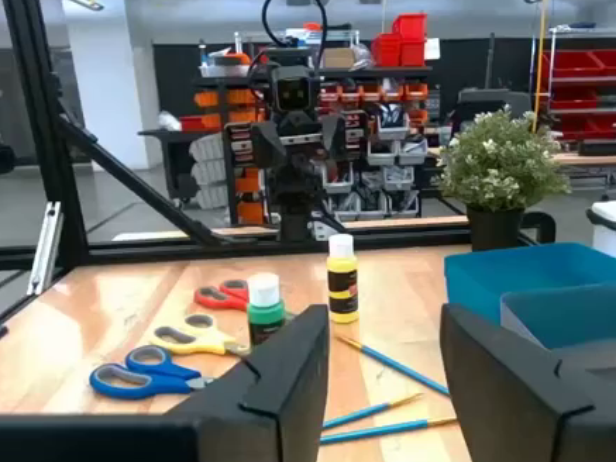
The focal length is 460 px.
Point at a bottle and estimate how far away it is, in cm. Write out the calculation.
Pixel: (341, 261)
Edge pixels: (341, 234), (341, 321)
Span in pixels = 321 - 234 = 87 px
True span ≈ 9.9 cm
Depth = focal length · true span / span in pixels = 460 · 9.9 / 87 = 52.3 cm
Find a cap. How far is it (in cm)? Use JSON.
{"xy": [262, 282], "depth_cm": 39.2}
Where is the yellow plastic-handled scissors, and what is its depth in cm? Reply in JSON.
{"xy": [193, 338], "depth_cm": 48.5}
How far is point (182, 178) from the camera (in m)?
3.580
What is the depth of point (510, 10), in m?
4.515
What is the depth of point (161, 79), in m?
4.309
